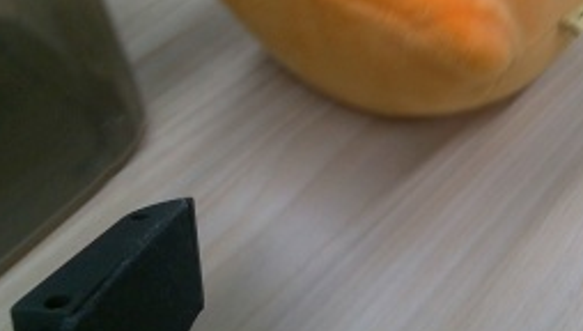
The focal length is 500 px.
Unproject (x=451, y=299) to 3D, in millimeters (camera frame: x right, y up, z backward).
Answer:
(48, -40, -143)

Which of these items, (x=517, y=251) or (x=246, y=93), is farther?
(x=246, y=93)

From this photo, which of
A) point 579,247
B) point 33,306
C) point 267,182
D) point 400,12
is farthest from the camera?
point 267,182

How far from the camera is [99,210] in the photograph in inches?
7.01

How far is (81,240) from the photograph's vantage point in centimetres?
17.2

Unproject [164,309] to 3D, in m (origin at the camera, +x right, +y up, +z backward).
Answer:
(-0.021, -0.024, -0.087)

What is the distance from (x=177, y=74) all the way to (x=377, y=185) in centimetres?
9.6

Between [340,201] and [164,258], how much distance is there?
0.294 ft

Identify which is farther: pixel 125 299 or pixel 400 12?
pixel 400 12

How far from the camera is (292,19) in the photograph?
151mm

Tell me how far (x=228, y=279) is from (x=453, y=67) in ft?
0.299

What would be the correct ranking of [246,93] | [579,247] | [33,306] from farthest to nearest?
[246,93] → [579,247] → [33,306]

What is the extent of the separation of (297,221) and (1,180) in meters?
0.089

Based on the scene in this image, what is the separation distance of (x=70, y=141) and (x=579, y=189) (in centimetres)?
17.1

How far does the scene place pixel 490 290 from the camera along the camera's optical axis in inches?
5.61

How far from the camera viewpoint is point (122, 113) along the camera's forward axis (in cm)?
17.9

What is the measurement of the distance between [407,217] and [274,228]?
0.044 metres

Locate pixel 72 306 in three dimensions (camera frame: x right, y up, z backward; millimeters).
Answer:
(-27, -18, -67)

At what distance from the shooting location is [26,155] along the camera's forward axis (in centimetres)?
16.7

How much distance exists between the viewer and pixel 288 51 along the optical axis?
0.169m

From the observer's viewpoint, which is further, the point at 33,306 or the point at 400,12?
the point at 400,12

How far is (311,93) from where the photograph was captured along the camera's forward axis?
20.0 centimetres

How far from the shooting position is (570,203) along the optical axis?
15.6 cm
